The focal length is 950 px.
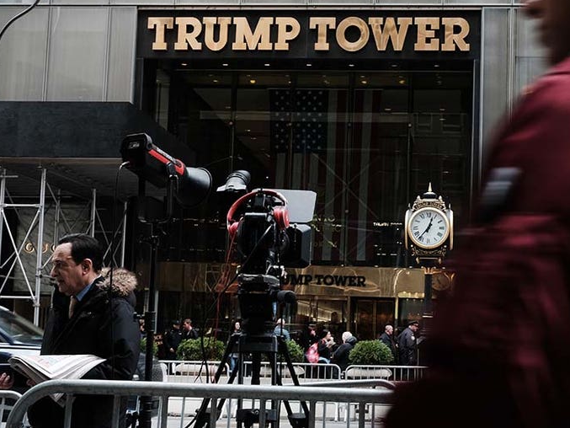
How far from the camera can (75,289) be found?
19.6ft

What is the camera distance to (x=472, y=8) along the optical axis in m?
24.0

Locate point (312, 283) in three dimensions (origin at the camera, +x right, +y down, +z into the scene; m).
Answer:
(0.80, 2.00, 27.21)

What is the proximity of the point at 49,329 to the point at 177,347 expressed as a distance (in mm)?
16047

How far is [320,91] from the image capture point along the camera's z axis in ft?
89.3

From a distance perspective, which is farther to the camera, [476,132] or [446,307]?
[476,132]

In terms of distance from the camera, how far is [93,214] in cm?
2463

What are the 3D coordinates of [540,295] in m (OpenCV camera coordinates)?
(0.20, 0.06, 0.72)

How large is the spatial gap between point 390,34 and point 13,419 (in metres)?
21.3

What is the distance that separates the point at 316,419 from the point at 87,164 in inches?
694

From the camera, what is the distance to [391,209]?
26.9m

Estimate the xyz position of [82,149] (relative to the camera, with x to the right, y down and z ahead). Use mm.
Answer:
(-4374, -1399, 20808)

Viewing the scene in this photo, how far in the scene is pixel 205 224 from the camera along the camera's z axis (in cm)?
2747

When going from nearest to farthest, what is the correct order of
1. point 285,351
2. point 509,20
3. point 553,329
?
point 553,329
point 285,351
point 509,20

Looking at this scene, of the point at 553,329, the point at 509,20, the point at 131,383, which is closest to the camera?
the point at 553,329

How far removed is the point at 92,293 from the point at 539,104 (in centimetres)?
530

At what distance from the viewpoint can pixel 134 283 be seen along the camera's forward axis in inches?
235

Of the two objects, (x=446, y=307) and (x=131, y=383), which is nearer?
(x=446, y=307)

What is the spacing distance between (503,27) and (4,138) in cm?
1238

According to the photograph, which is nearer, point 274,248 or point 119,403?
point 119,403

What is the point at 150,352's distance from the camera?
5706 millimetres

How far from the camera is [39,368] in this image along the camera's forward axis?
487 centimetres

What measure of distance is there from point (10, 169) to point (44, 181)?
1281 millimetres
